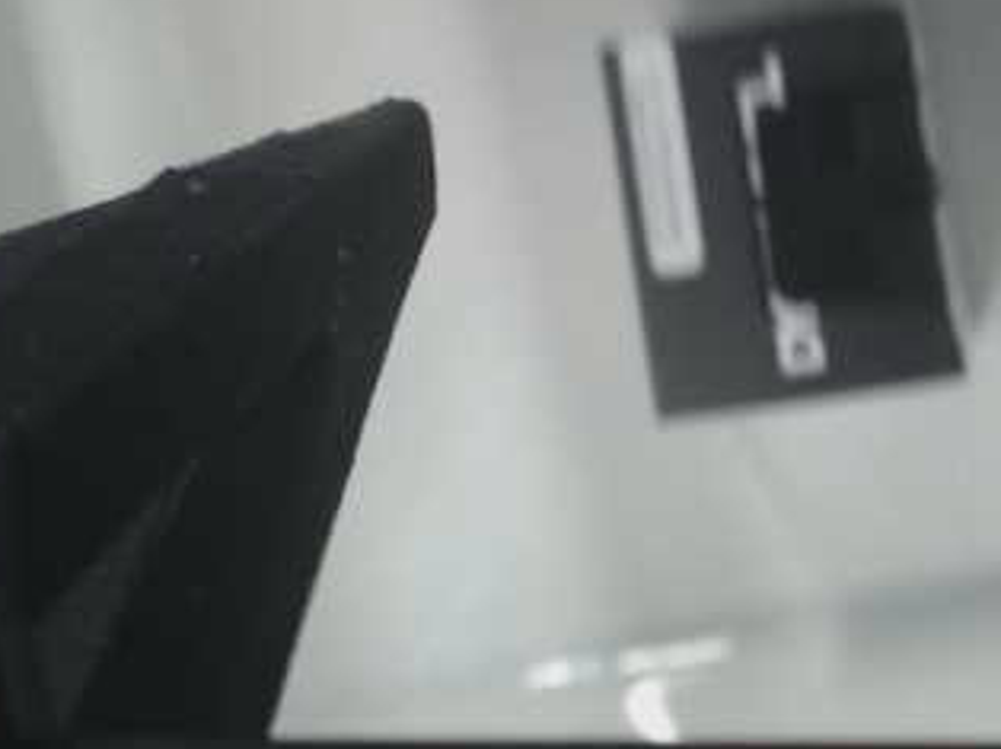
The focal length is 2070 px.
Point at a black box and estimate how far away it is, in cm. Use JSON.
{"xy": [766, 141], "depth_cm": 30.8}
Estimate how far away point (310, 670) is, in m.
0.374
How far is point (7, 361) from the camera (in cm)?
9.6
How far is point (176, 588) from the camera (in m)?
0.122
